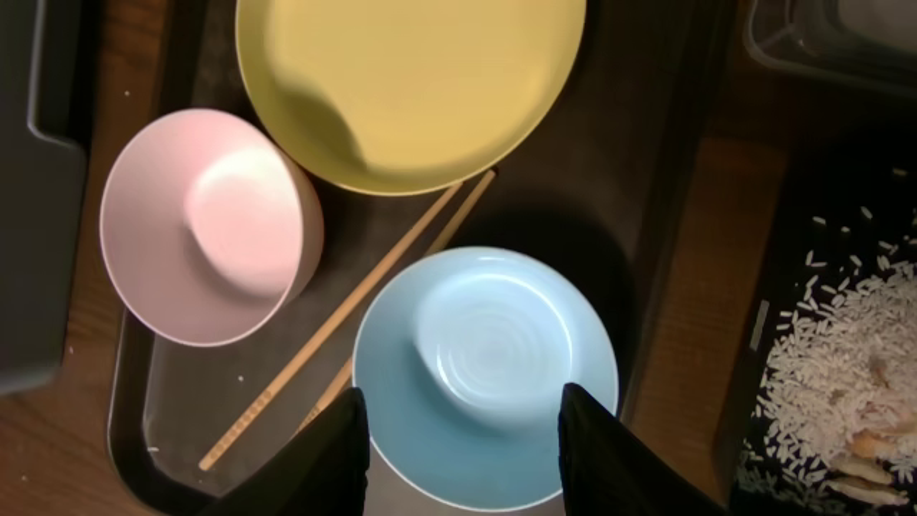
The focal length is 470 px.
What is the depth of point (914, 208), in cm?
21.0
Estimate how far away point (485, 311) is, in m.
0.25
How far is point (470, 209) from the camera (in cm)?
25.2
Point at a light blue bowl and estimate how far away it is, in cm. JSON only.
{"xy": [482, 330], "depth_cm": 25.3}
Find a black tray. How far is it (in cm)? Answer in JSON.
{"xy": [578, 207], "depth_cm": 24.1}
